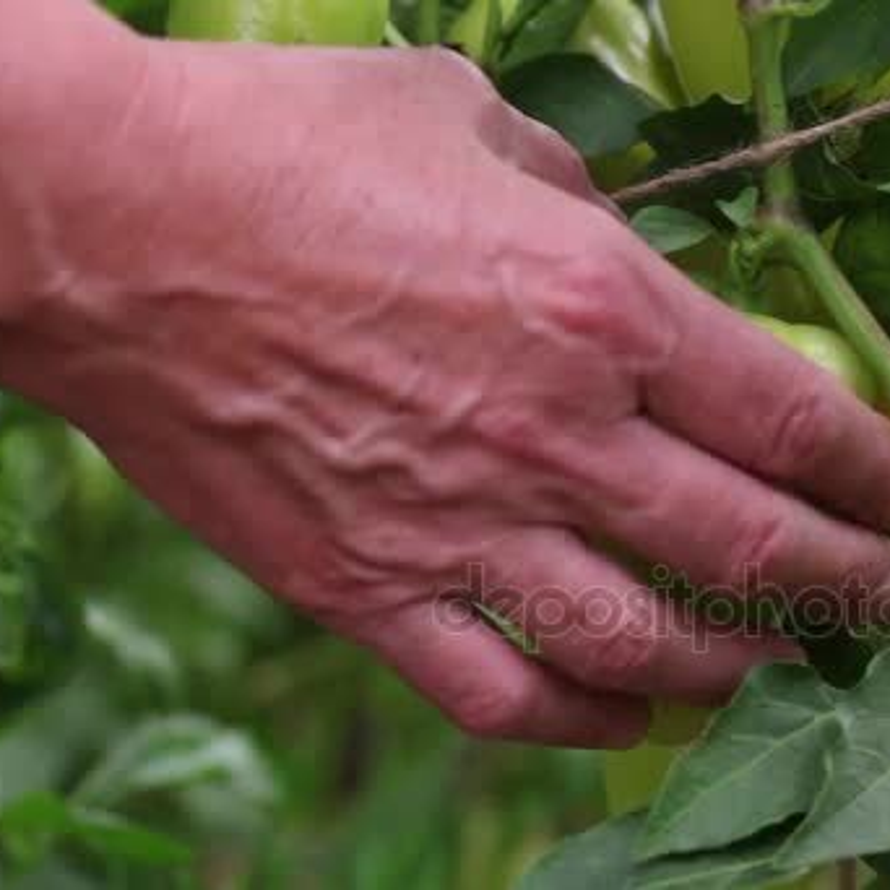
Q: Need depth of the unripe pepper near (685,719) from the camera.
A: 66.0 cm
